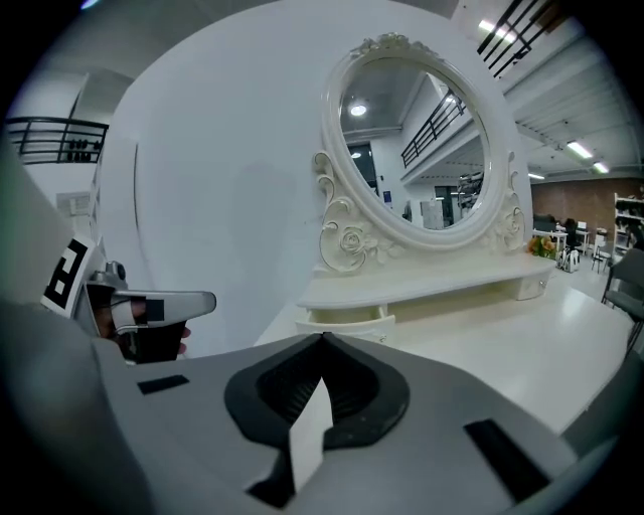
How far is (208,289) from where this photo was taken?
53.6 centimetres

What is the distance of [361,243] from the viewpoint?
13.65 inches

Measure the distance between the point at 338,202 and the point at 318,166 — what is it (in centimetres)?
10.7

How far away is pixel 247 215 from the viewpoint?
43.5 cm

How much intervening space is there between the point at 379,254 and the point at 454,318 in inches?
9.21

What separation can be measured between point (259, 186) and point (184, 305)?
1.285 feet

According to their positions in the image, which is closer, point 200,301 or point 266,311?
point 200,301

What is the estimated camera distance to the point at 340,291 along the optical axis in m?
0.32

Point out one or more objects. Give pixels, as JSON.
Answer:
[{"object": "drawer", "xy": [347, 323]}]

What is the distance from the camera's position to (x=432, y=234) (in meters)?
0.31

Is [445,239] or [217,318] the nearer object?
[445,239]

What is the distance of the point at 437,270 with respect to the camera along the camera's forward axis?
330 mm

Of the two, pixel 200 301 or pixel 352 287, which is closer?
pixel 200 301

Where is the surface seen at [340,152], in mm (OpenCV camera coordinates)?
(40, -239, 308)

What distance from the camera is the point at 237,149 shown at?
0.39 meters

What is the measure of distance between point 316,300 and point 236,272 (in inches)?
13.78

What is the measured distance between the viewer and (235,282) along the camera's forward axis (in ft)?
1.64

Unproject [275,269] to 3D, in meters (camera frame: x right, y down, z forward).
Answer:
(-0.149, 0.039, 0.460)
